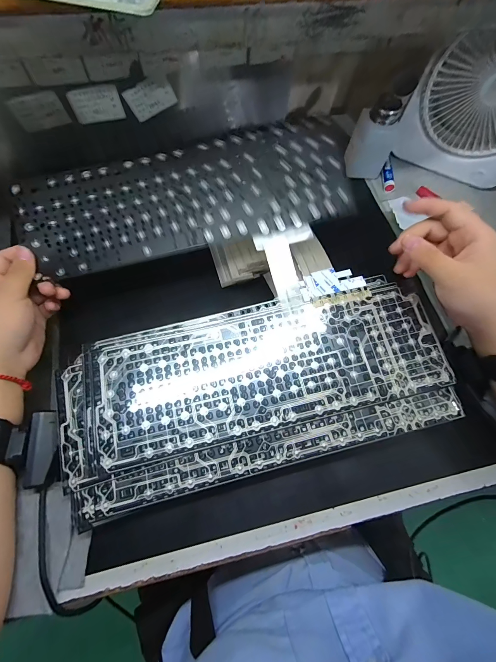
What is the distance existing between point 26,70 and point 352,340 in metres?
0.478

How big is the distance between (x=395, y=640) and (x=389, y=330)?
266mm

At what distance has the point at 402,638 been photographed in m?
0.227

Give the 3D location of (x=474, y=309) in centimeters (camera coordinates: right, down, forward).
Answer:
(21.2, -2.1, 26.9)

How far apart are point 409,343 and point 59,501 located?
1.294ft

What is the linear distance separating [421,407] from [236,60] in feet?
1.606

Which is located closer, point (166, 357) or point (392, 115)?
point (166, 357)

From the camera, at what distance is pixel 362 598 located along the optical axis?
0.864ft

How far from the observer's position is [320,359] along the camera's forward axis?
0.309 metres

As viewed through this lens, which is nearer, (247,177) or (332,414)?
(332,414)

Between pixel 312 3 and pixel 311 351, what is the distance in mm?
278

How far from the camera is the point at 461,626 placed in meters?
0.225

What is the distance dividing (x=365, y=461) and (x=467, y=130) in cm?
49.4

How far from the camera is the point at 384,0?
0.699 feet

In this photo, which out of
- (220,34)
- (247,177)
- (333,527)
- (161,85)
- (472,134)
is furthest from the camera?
(472,134)

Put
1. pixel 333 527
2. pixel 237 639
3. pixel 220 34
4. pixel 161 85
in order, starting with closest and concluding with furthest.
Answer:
pixel 220 34, pixel 237 639, pixel 333 527, pixel 161 85

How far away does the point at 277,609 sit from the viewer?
10.83 inches

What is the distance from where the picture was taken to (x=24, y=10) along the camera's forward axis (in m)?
0.176

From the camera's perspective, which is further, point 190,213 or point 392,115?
point 392,115

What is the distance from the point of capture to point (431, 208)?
280mm

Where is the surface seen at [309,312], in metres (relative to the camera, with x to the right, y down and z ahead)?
(0.068, -0.021, 0.322)

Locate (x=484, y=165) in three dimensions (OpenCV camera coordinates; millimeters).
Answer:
(372, -260, 453)

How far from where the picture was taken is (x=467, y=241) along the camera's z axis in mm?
274
